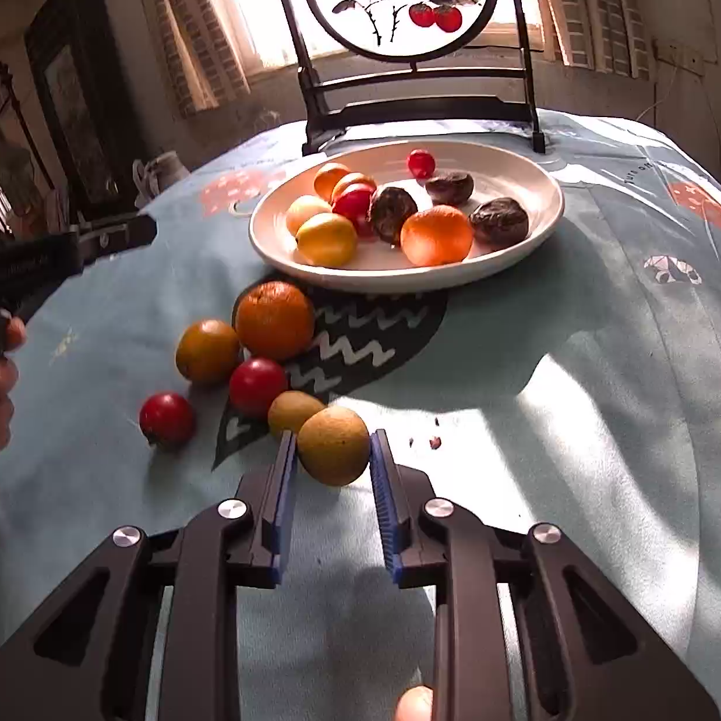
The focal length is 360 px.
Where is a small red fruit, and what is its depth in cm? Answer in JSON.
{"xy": [258, 378], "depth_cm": 17.3}
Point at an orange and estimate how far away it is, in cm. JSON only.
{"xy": [275, 318], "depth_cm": 19.3}
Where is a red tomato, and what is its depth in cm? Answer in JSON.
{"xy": [420, 163], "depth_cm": 32.0}
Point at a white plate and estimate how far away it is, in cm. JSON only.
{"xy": [504, 176], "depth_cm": 28.8}
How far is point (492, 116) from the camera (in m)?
0.41
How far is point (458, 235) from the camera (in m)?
0.19
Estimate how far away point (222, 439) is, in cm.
18.0
